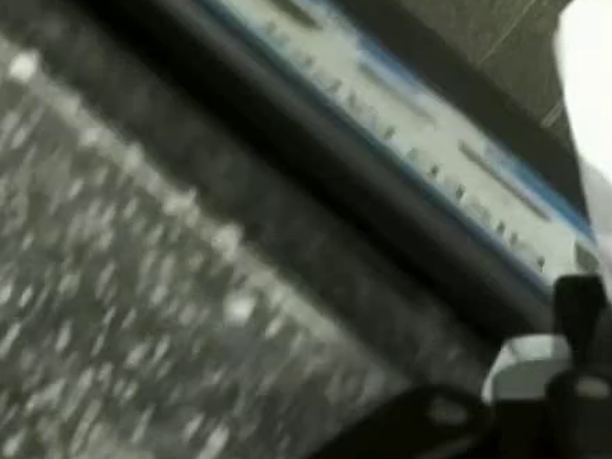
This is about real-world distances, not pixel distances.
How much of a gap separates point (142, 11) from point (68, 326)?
0.198 m

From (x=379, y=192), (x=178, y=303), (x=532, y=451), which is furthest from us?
(x=379, y=192)

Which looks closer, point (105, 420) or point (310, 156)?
point (105, 420)

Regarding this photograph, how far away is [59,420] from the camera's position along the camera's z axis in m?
0.195

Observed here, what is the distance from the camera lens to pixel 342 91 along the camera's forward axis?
0.408 meters

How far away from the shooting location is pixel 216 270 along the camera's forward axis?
18.2cm

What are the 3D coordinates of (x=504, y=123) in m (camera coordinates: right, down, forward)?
(0.138, -0.074, 0.696)

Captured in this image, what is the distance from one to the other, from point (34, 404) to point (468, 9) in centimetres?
86.0

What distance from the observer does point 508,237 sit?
0.392 m

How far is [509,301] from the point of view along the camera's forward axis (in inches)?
13.77

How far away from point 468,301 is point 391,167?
0.178 feet

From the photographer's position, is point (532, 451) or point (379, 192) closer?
point (532, 451)

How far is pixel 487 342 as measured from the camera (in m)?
0.360

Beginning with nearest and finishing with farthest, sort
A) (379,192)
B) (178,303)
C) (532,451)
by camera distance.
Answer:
(532,451), (178,303), (379,192)

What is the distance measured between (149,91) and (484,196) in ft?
0.805

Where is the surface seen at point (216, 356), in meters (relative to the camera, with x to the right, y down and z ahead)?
(-0.015, 0.022, 0.185)

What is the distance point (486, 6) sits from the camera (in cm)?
98.6

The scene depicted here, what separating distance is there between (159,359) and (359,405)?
37mm

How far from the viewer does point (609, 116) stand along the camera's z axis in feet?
0.485

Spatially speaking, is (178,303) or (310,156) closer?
(178,303)

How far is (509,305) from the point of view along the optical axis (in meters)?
0.350

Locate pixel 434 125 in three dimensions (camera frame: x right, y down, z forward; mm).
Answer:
(62, -50, 488)
